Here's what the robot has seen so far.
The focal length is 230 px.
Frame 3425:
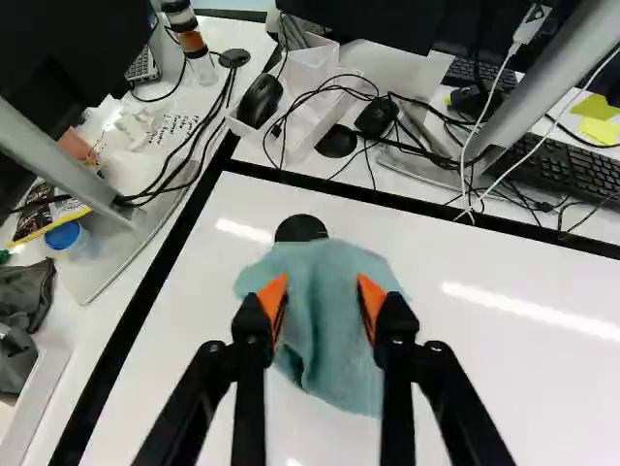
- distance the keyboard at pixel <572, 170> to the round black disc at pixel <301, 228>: 49.3 centimetres
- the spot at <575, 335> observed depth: 33.0 centimetres
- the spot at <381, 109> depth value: 44.1 centimetres
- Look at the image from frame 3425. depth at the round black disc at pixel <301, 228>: 38.7 centimetres
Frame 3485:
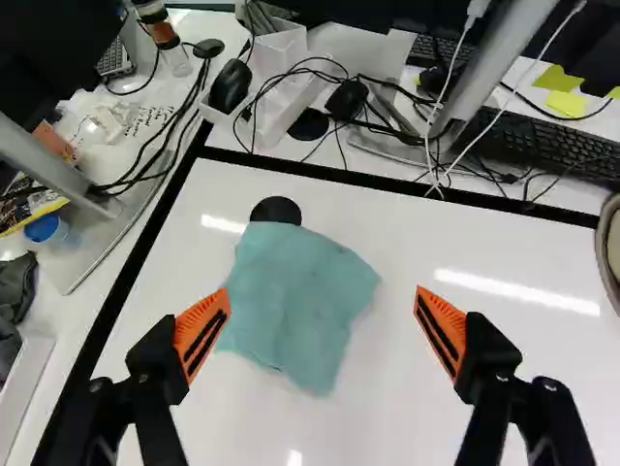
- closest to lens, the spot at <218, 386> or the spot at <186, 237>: the spot at <218, 386>
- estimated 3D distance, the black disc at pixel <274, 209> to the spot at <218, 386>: 27.0 centimetres
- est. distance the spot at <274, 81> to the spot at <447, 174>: 36.0 centimetres
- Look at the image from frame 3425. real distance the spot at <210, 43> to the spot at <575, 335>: 98.8 centimetres
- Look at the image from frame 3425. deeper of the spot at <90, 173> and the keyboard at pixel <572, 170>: the keyboard at pixel <572, 170>
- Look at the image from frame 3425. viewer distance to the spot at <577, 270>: 36.8 centimetres
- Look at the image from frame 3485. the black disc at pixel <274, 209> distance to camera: 39.9 centimetres
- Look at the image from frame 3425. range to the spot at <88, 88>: 34.6 centimetres
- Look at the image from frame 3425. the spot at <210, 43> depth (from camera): 61.0 centimetres
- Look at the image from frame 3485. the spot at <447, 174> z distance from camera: 42.6 centimetres
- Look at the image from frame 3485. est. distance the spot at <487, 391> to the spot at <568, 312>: 39.6 centimetres
